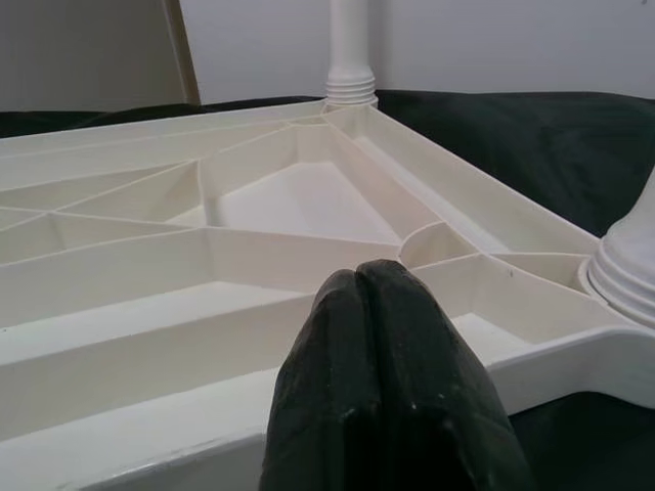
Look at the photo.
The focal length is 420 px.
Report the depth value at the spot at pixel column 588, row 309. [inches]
5.7 inches.
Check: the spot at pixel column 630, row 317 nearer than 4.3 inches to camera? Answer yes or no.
No.
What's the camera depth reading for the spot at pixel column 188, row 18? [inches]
22.2 inches.
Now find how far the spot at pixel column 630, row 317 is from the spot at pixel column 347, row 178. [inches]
9.1 inches.
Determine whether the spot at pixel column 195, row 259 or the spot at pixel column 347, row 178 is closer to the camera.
The spot at pixel column 195, row 259.
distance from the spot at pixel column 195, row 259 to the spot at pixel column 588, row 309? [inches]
7.0 inches.
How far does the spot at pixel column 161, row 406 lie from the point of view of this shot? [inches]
6.4 inches.
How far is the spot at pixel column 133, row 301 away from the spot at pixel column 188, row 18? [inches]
19.3 inches.
